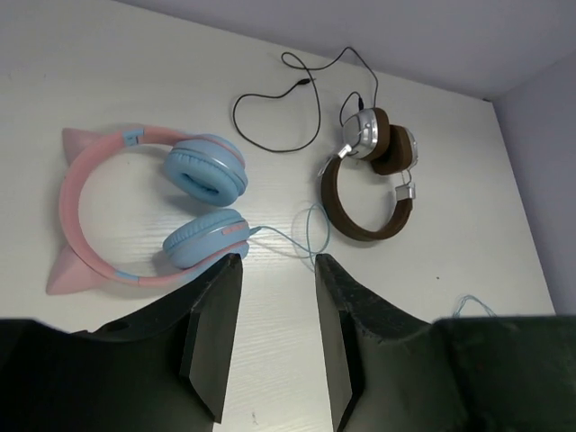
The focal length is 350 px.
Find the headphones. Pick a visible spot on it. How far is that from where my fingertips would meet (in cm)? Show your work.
Where the fingertips would meet: pixel (276, 259), depth ~ 14.9 cm
Headphones: pixel (376, 141), depth ~ 50.3 cm
Ahead = object depth - fingertip depth = 50.3 - 14.9 = 35.4 cm
Right of the fingertips ~ 12.9 cm
Down from the fingertips ~ -13.0 cm
Distance = sqrt(ahead**2 + right**2 + down**2) = sqrt(35.4**2 + 12.9**2 + (-13.0)**2) = 39.9 cm
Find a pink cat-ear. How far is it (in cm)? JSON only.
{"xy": [76, 139], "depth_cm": 37.0}
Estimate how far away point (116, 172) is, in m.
0.380
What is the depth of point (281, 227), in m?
0.461
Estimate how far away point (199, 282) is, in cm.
10.7
